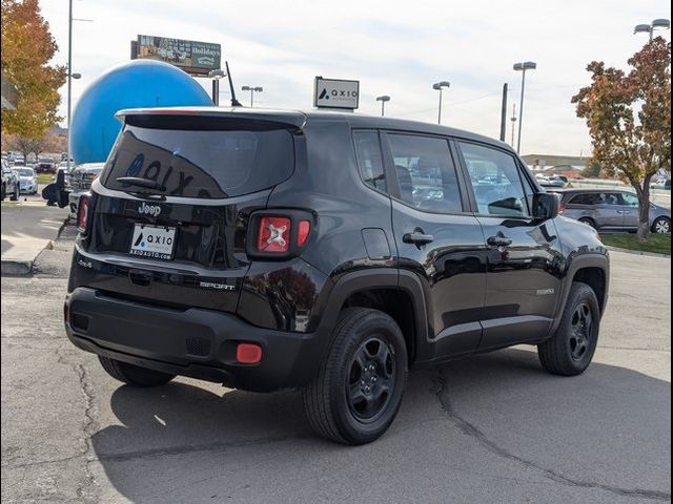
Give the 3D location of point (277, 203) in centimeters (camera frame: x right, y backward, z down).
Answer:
(-30, -400, -25)

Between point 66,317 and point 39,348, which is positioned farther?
point 39,348

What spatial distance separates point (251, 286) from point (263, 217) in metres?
0.35

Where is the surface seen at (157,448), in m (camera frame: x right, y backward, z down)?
(-0.95, -4.21, 1.05)

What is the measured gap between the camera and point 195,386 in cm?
541

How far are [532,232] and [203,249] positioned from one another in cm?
273

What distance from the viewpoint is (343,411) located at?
428cm

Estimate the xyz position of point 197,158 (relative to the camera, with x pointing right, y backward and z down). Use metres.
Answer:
(-0.75, -4.27, -0.51)

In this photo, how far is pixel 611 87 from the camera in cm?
2392

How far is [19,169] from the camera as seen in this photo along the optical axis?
34.3 metres

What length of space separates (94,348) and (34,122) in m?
1.61

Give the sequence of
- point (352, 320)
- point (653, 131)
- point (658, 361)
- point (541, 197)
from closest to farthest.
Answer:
1. point (352, 320)
2. point (541, 197)
3. point (658, 361)
4. point (653, 131)

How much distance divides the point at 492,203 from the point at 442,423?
5.20 ft

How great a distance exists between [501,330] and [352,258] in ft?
5.55

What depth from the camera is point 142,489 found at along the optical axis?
3682 millimetres

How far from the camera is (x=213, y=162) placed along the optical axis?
422cm

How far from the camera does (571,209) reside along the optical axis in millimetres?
24844

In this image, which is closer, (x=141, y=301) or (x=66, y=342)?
(x=141, y=301)

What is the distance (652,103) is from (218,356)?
2207 centimetres

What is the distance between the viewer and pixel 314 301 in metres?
4.04

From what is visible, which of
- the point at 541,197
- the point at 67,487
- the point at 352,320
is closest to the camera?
the point at 67,487

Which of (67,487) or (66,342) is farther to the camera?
(66,342)

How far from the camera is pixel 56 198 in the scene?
4770 mm
